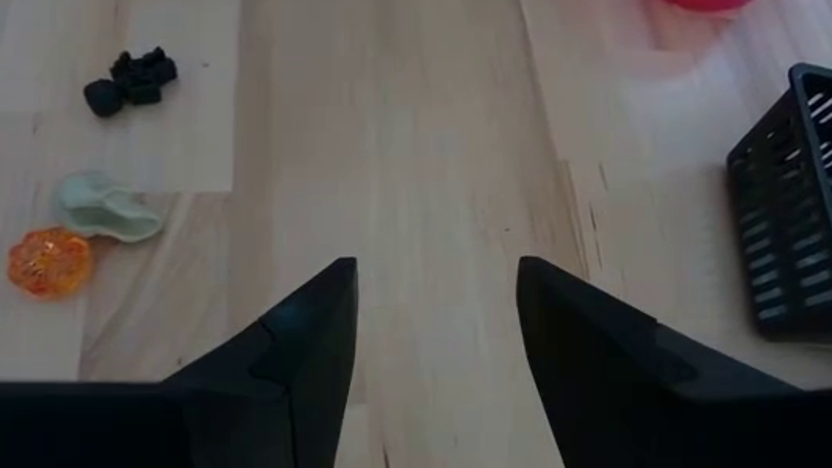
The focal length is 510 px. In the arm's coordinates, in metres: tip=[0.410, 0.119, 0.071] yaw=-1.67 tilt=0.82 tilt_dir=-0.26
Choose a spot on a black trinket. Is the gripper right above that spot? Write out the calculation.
Black trinket: pixel (132, 79)
Where the gripper would land: (376, 338)
Offset right in the picture ≈ -0.099 m
Offset up in the picture ≈ 0.093 m
Picture right, in the arm's axes = (cos(yaw), sin(yaw)) = (cos(-1.67), sin(-1.67)) = (-0.099, -0.995)
Picture up, in the arm's axes = (-sin(yaw), cos(yaw)) = (0.995, -0.099)
Move = offset right × picture right + offset up × picture up = -0.099 × (-0.099, -0.995) + 0.093 × (0.995, -0.099) = (0.102, 0.089) m
Target = tip + move = (0.410, 0.119) + (0.102, 0.089) = (0.512, 0.208) m
Distance to move = √(0.102² + 0.089²) = 0.135 m
Lined up (within 0.02 m)? 0.135 ≥ 0.02, so no
